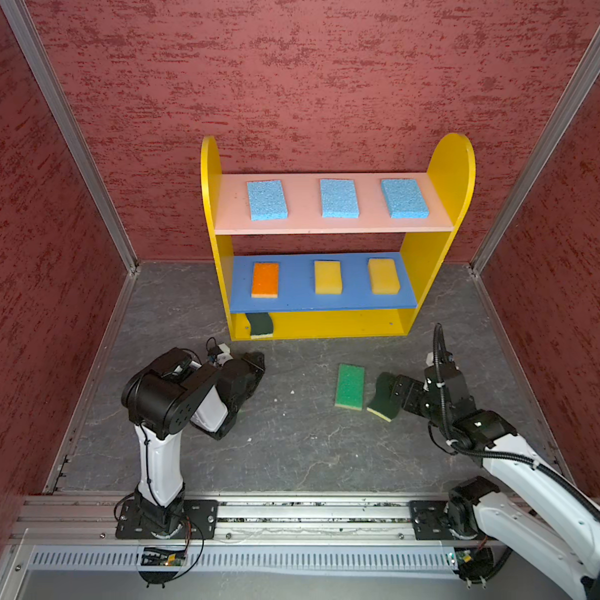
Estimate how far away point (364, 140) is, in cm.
92.4
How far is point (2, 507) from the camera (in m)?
0.723
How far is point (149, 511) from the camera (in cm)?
65.6
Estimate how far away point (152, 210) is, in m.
1.113
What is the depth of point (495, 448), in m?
0.557
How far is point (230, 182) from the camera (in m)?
0.817
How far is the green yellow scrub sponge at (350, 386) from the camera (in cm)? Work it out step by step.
Actual span ≈ 11.6 cm
Opposite edges: (348, 408), (352, 365)
Span in pixels = √((352 − 348)² + (408 − 365)²) = 43 px
Focal length ≈ 360 px
Distance from the camera = focal length × actual span / span in pixels = 360 × 11.6 / 43 = 97.1 cm
